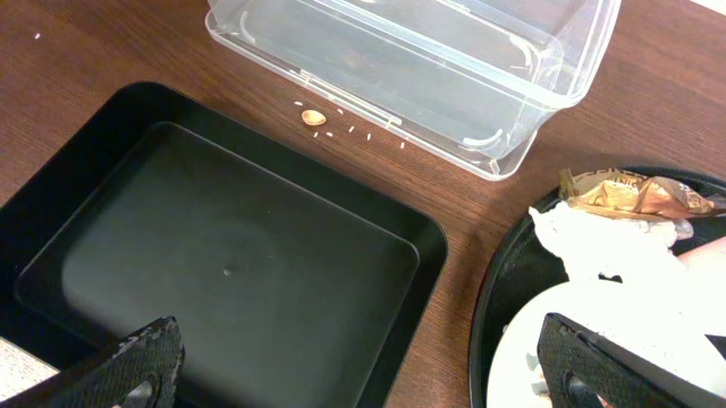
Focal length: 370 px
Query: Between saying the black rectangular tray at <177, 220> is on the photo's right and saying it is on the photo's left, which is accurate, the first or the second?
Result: The second.
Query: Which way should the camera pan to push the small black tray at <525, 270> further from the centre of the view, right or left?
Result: Left.
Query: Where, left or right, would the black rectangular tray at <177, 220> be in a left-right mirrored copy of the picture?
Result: Right.
